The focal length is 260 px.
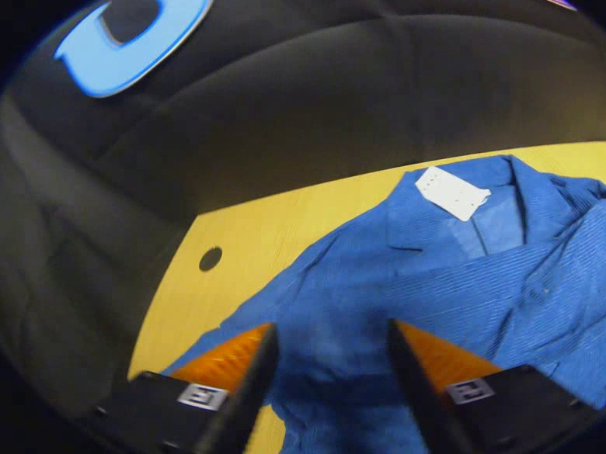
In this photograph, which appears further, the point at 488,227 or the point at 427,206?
the point at 427,206

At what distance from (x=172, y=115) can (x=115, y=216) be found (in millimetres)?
363

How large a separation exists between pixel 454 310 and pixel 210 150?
429mm

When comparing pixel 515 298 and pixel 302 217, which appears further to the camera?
pixel 302 217

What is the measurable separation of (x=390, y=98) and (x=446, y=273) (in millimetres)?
247

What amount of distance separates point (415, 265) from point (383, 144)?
0.206 meters

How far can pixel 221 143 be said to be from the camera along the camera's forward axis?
37.3 cm

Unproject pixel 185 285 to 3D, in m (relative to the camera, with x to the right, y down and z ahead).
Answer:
(-0.229, 0.127, 0.430)

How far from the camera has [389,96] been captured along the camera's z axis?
0.260 metres

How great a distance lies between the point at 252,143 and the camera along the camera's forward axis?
0.370 m

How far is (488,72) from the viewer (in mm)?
180

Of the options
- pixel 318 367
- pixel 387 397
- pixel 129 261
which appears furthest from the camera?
pixel 129 261

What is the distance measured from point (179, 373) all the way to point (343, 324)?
179mm

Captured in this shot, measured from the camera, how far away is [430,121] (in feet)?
0.906

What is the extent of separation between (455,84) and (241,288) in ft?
1.418

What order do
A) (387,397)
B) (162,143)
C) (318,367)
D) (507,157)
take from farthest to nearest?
(162,143) > (507,157) > (318,367) > (387,397)

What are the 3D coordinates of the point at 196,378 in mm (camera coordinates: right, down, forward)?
(-48, 73, 81)

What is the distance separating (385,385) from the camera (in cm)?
16.1

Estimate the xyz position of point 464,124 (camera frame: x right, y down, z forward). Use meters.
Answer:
(0.218, -0.164, 0.262)

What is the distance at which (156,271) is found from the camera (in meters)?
0.616

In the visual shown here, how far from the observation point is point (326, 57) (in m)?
0.227

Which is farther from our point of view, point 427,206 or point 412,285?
point 427,206

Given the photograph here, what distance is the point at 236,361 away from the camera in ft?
0.332
